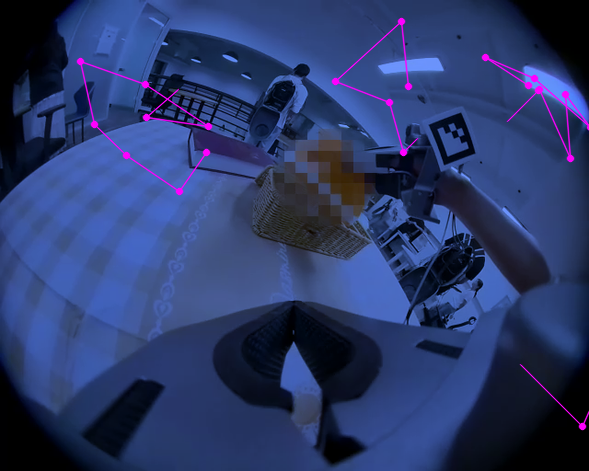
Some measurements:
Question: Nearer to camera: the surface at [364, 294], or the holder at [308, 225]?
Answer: The holder at [308, 225]

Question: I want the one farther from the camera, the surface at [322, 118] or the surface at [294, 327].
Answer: The surface at [322, 118]

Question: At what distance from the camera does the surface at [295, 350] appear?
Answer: Around 0.150 m

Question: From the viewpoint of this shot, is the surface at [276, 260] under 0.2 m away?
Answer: No

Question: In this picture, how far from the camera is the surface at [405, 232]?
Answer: Around 3.496 m

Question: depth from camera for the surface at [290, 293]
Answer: Around 0.206 m

